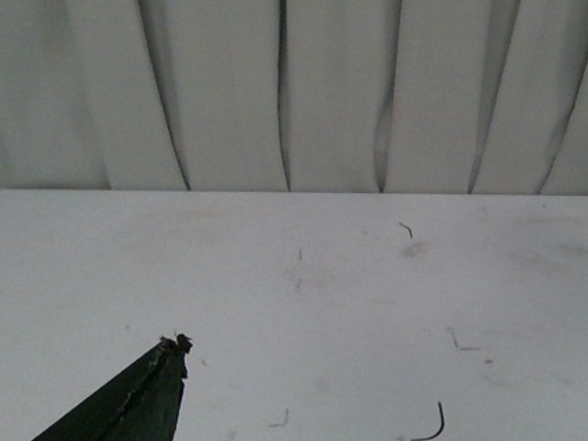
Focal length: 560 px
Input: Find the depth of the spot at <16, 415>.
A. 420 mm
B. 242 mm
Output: A
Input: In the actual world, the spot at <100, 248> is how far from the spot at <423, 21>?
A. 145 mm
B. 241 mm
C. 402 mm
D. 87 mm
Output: C
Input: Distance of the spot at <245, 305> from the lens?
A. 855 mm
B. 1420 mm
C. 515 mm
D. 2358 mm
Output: C
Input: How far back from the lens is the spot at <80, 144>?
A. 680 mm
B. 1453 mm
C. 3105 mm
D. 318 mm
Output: A
